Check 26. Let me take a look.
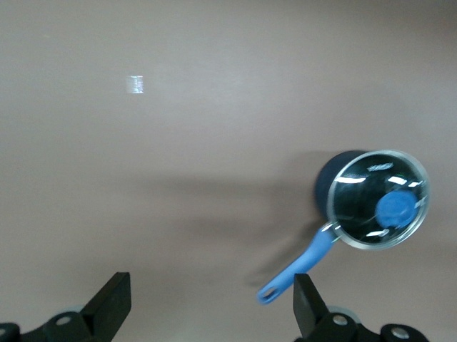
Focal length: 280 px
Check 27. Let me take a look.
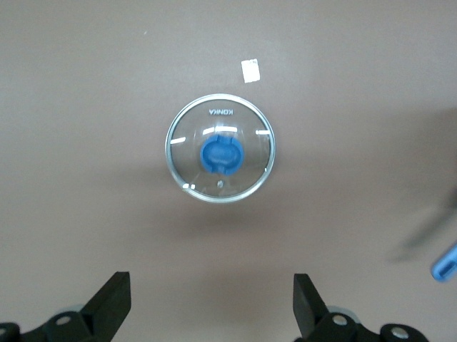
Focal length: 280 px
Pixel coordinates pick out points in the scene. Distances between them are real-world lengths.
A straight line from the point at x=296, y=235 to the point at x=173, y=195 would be 22.1 cm long.
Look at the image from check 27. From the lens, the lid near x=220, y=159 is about 40.0 cm away.
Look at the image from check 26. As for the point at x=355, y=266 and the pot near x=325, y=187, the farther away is the point at x=355, y=266.
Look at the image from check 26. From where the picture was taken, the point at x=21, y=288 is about 54.1 cm away.
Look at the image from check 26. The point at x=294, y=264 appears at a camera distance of 46.2 cm.
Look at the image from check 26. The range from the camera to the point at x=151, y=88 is 48.6 cm.
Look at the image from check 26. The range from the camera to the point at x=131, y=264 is 54.2 cm.
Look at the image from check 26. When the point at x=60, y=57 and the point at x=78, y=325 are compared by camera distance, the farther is the point at x=60, y=57.
